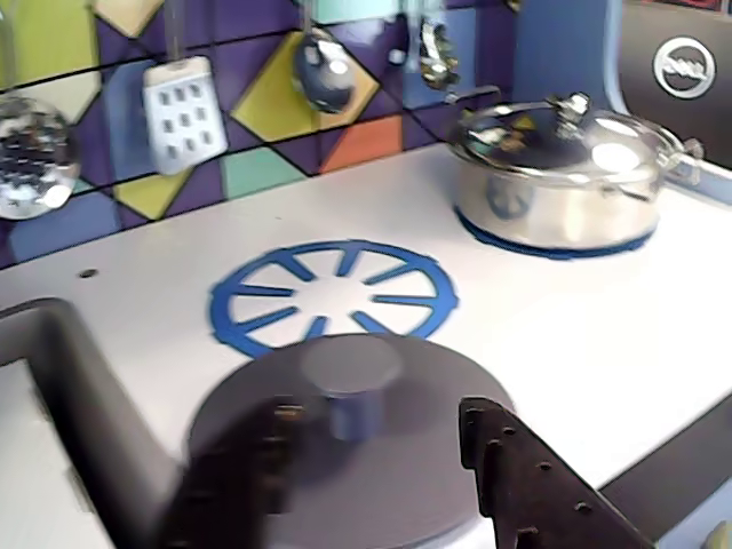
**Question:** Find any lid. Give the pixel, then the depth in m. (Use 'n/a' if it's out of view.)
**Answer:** (400, 487), 0.193 m

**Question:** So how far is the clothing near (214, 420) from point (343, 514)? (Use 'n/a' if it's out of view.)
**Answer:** n/a

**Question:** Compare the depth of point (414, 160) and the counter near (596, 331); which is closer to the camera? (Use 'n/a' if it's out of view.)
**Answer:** the counter near (596, 331)

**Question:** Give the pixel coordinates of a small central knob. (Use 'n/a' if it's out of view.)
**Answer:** (350, 383)

